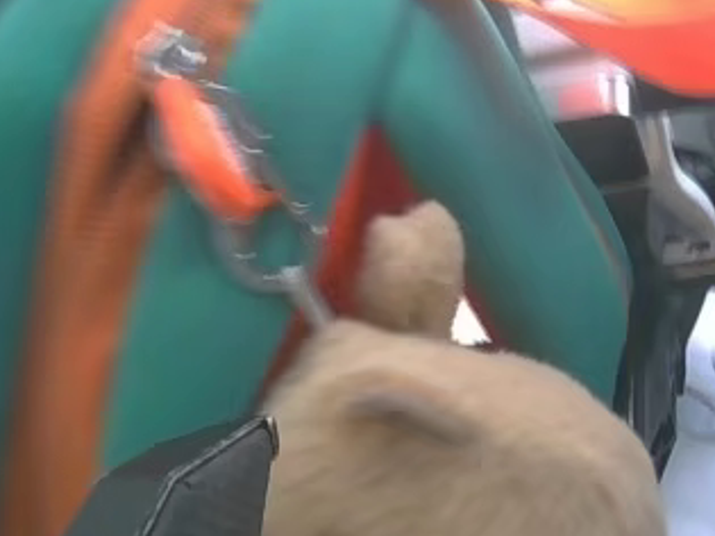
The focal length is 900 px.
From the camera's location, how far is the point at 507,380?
0.124 metres

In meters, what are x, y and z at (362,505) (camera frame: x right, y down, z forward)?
(0.001, 0.031, 0.115)

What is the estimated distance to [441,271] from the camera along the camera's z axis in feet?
0.510

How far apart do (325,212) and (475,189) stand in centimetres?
3.4

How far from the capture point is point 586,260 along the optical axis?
19.3 centimetres

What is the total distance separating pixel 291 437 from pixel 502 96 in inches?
3.45

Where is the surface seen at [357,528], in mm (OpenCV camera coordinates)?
(0, 34, 114)

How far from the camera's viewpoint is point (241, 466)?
0.091 m

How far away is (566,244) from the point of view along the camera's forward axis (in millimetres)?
187

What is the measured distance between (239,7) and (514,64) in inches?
2.19

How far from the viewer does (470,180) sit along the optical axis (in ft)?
0.552

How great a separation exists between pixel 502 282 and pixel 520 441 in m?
0.066

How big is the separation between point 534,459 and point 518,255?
70mm

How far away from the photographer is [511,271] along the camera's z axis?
177 millimetres

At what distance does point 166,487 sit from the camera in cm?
7.6

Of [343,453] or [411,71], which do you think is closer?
[343,453]

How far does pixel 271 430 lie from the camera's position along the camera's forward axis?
100 mm

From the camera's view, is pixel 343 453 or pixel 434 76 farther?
pixel 434 76

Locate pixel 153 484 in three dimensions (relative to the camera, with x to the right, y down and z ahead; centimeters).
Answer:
(-1.7, 1.8, 7.7)

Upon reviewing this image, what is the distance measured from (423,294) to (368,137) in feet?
0.093
